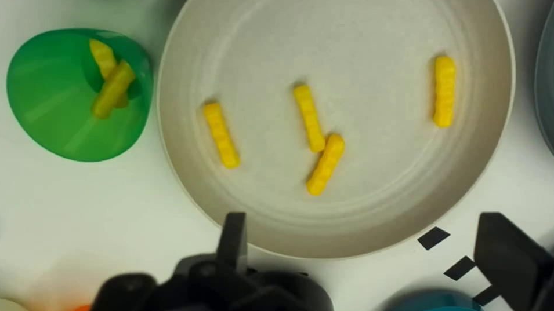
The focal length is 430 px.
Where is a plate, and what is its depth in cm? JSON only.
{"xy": [368, 38], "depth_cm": 30.2}
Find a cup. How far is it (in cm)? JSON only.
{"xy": [57, 110], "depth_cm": 27.3}
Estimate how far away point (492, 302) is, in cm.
43.4
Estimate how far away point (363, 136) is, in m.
0.34
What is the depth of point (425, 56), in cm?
30.9
